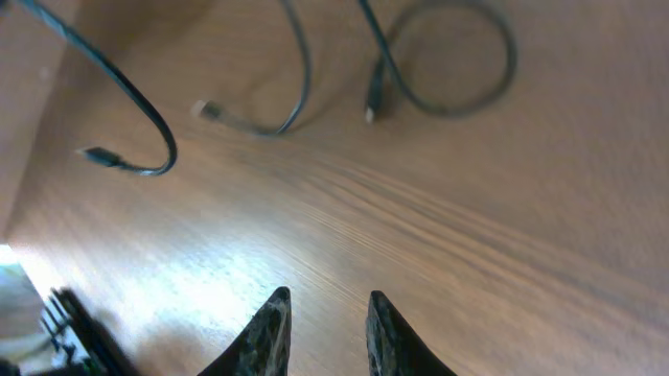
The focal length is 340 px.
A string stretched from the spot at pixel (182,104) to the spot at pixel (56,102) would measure 47 centimeters.
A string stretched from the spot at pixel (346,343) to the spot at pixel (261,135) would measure 23 centimeters.
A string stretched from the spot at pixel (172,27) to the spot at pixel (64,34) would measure 42 centimeters.
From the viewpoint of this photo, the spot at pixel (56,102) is 73 centimeters away.
